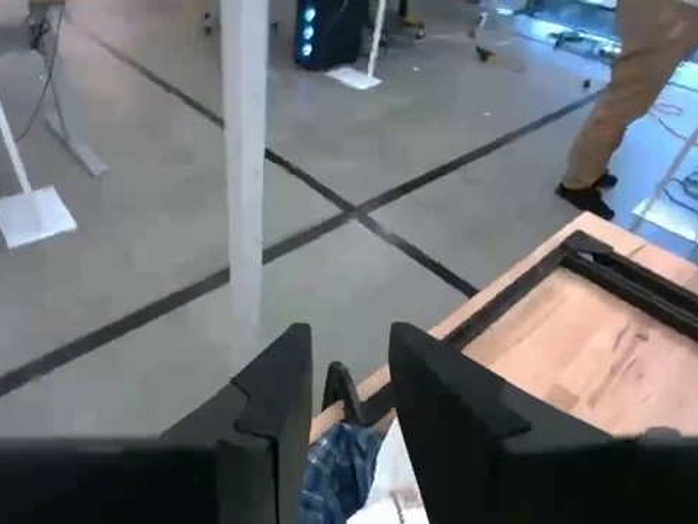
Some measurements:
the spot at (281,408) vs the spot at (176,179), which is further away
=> the spot at (176,179)
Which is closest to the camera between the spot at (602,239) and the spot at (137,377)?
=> the spot at (602,239)
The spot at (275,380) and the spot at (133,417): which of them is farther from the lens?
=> the spot at (133,417)
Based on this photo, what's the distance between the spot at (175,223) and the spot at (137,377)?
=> about 0.82m
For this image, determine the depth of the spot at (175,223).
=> about 2.03m
